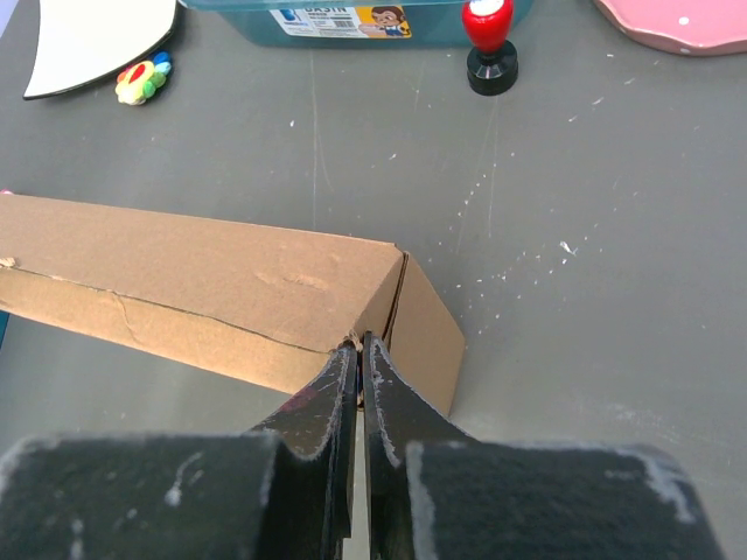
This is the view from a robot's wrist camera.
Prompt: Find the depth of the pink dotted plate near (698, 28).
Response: 33.0 cm

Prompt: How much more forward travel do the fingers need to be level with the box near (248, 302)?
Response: 1.4 cm

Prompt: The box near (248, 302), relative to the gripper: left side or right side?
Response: left

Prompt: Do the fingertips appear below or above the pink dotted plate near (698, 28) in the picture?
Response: below

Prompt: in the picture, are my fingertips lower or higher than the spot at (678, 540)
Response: higher

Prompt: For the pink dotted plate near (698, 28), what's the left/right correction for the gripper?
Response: right 24.2 cm

